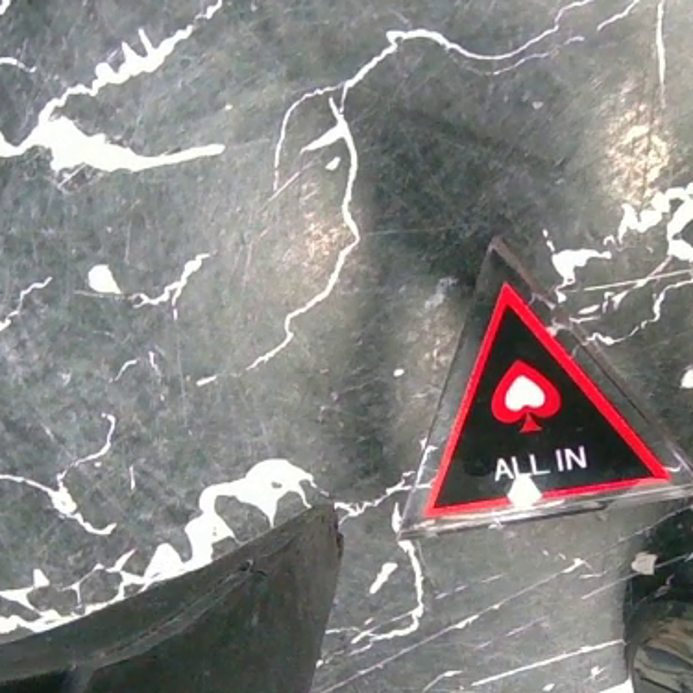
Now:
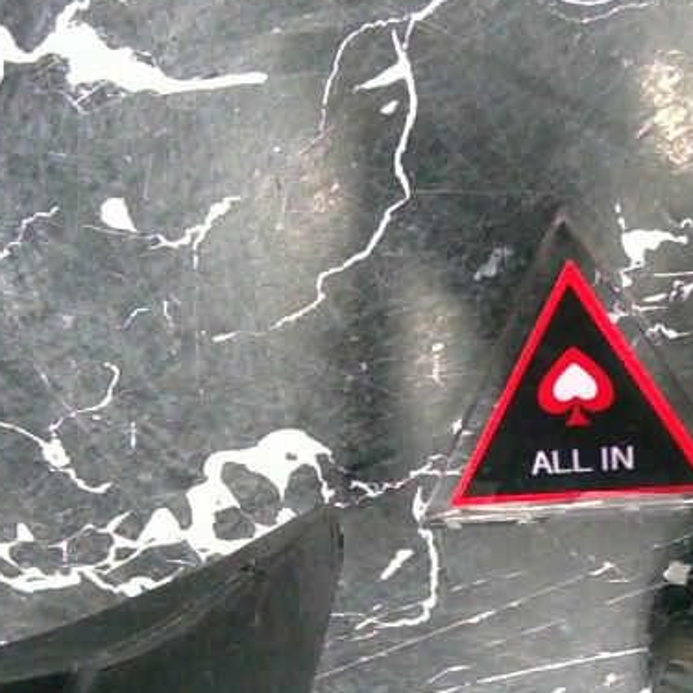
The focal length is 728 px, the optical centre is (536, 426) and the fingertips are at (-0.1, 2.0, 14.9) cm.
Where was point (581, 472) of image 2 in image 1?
[539, 474]
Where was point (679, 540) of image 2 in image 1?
[641, 532]
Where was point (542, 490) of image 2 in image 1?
[506, 494]
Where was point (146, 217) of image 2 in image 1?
[129, 279]
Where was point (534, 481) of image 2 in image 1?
[498, 487]
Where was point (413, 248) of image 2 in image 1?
[367, 285]
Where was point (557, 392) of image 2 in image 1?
[508, 403]
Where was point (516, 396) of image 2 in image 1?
[472, 410]
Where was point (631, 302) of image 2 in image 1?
[567, 315]
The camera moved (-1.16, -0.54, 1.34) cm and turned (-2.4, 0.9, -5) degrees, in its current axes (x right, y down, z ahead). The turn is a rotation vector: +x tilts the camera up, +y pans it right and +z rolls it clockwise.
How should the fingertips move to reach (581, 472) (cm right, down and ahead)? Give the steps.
Same point in image 1: (539, 474)
Lens distortion: small
Corrected for the turn = (539, 474) rotated by (2.4, -0.9, 5) degrees = (525, 443)
Disparity in x = 525 − 581 = -56 px
Pixels from centre = 525 − 536 = -11 px
Depth = (focal length × move right − pixels from centre × move ahead) / disparity = (728 × (-1.16) − (-11) × 1.34) / (-56) = (-844.48 − (-14.74)) / (-56) = -829.74 / (-56) = 14.8 cm
Right of the camera = (x − centre x) × depth / focal length = (581 − 536) × 14.8 / 728 = 0.9 cm
Down from the camera = (y − centre y) × depth / focal length = (472 − 426) × 14.8 / 728 = 0.9 cm
From the fingertips = (right, down, depth) − fingertips = (0.9, 0.9, 14.8) − (-0.1, 2.0, 14.9) = (1.0, -1.1, -0.1) cm
Between the fingers? maybe
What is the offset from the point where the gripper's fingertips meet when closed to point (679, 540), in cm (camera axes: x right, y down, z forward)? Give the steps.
Same point in image 1: (641, 532)
Lens distortion: small
Corrected for the turn = (641, 532) rotated by (2.4, -0.9, 5) degrees = (621, 509)
Disparity in x = 621 − 679 = -58 px
Pixels from centre = 621 − 536 = 85 px
Depth = (focal length × move right − pixels from centre × move ahead) / disparity = (728 × (-1.16) − 85 × 1.34) / (-58) = (-844.48 − 113.9) / (-58) = -958.38 / (-58) = 16.5 cm
Right of the camera = (x − centre x) × depth / focal length = (679 − 536) × 16.5 / 728 = 3.2 cm
Down from the camera = (y − centre y) × depth / focal length = (540 − 426) × 16.5 / 728 = 2.6 cm
From the fingertips = (right, down, depth) − fingertips = (3.2, 2.6, 16.5) − (-0.1, 2.0, 14.9) = (3.3, 0.6, 1.6) cm
Between the fingers? maybe
